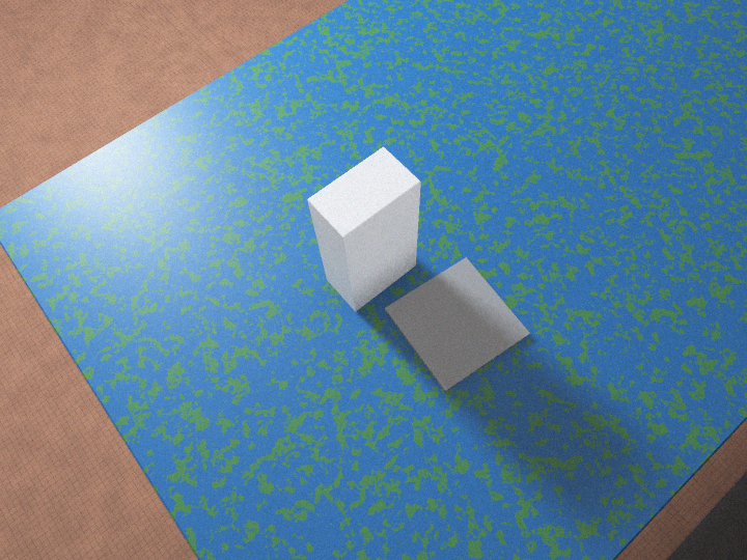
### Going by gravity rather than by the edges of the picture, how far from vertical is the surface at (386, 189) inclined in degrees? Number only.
90

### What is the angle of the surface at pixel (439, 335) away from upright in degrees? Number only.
90

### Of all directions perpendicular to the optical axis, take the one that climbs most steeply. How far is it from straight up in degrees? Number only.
64

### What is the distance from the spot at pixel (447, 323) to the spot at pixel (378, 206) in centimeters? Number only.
17.5

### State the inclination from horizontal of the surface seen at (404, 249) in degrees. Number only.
90

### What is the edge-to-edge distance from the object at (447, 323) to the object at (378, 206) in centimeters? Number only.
1.9

